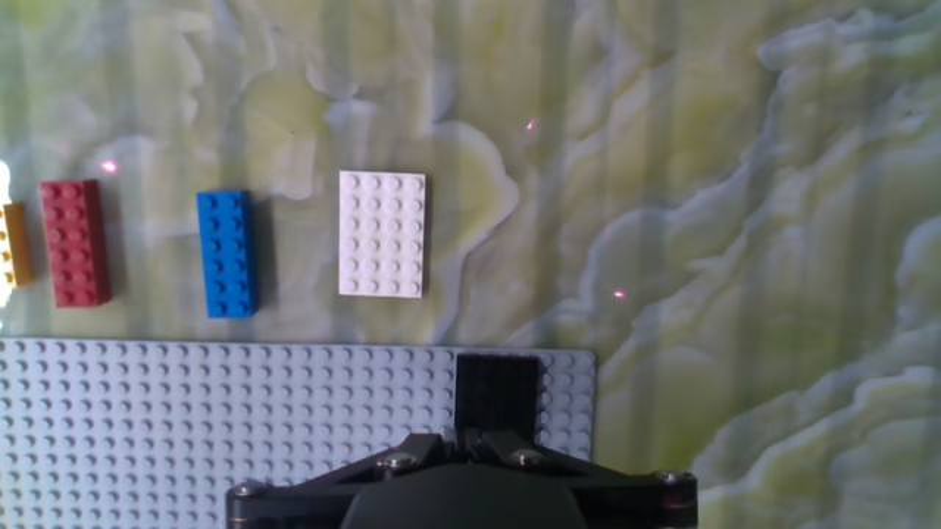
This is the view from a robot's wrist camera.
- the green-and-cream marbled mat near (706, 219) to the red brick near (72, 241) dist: 9.4 inches.
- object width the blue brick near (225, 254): 0.7 inches.
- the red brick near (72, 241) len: 1.8 inches.
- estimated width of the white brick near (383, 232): 1.3 inches.
